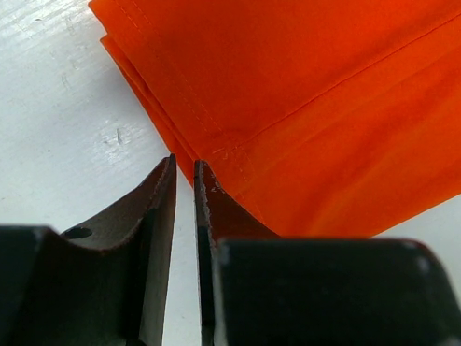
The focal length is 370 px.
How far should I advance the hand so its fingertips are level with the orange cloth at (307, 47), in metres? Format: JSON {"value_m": 0.073}
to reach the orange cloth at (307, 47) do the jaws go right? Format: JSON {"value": true}
